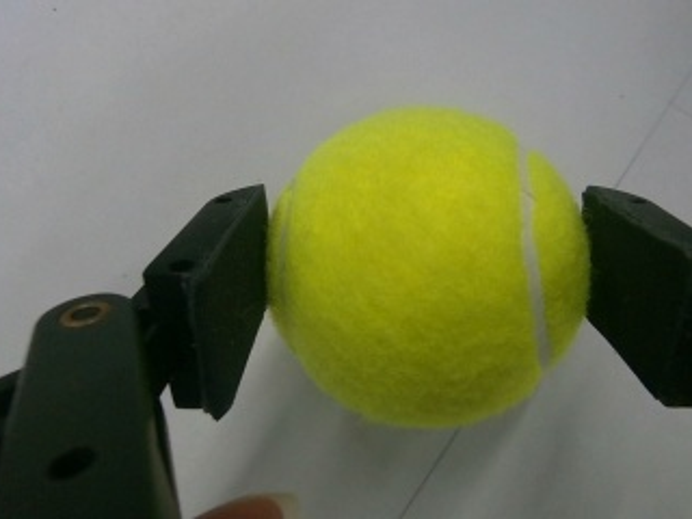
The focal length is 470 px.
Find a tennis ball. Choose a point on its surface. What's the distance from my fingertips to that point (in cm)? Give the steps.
Where the fingertips would meet: at (414, 239), depth ~ 10.8 cm
Tennis ball: at (429, 267), depth ~ 6.6 cm
Ahead = object depth - fingertip depth = 6.6 - 10.8 = -4.2 cm
Right of the fingertips ~ 0.0 cm
Down from the fingertips ~ 0.6 cm
Straight-line distance = sqrt(ahead**2 + right**2 + down**2) = sqrt((-4.2)**2 + 0.0**2 + 0.6**2) = 4.2 cm
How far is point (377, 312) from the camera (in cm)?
6.7
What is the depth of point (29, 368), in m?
0.061
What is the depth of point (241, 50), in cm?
15.8
